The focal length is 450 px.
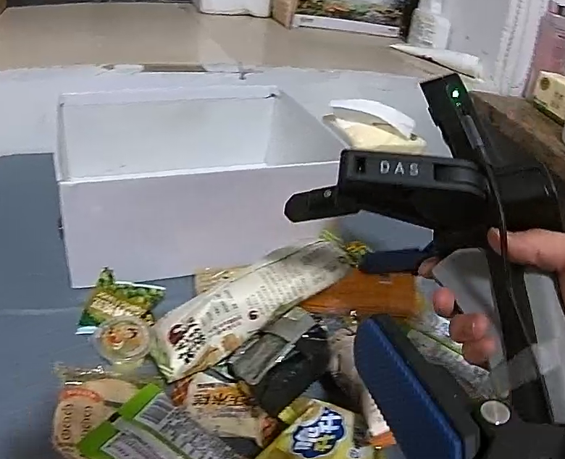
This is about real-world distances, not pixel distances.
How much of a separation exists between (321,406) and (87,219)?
0.234 meters

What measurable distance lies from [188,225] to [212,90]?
8.74 inches

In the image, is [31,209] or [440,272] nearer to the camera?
[440,272]

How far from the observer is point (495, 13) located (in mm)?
756

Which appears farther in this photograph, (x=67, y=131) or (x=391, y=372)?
(x=67, y=131)

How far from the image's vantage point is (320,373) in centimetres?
29.6

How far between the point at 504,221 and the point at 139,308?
0.281 meters

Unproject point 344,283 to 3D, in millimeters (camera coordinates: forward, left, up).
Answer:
(429, -61, -52)

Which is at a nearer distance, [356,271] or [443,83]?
[443,83]

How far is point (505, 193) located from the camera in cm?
21.4

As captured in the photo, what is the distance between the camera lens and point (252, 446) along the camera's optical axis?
290 mm

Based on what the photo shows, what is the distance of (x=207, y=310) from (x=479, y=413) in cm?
26.3

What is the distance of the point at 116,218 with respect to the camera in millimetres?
352

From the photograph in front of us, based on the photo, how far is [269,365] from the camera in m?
0.293

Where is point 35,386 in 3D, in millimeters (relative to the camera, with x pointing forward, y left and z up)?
(291, 183, -128)

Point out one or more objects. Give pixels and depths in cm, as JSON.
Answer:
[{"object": "orange packet", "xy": [371, 291], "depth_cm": 42.0}, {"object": "yellow bag", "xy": [321, 439], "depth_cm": 26.0}, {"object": "long white packet", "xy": [248, 303], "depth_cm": 33.1}, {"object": "empty white box", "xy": [182, 187], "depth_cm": 36.0}, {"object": "jelly cup", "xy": [120, 339], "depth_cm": 31.9}, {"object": "tissue box", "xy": [374, 128], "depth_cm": 60.2}]

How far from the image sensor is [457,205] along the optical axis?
23.0 cm

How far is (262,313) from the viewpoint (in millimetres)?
334
